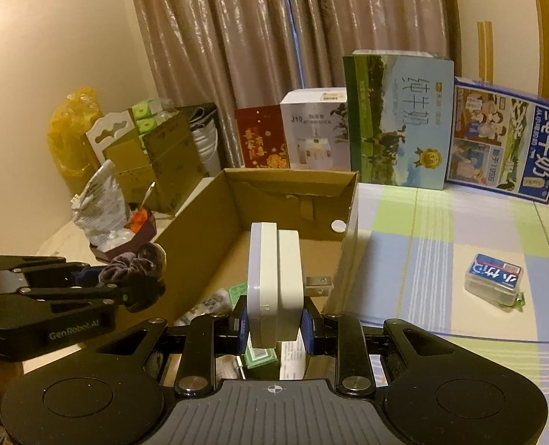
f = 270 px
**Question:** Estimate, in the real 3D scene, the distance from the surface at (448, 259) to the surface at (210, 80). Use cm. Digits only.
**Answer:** 155.7

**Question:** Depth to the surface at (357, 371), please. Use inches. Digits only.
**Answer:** 2.4

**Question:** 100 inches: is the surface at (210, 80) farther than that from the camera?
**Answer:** no

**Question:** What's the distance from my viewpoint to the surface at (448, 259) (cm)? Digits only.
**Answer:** 37.4

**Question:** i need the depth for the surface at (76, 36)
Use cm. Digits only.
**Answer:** 108.0

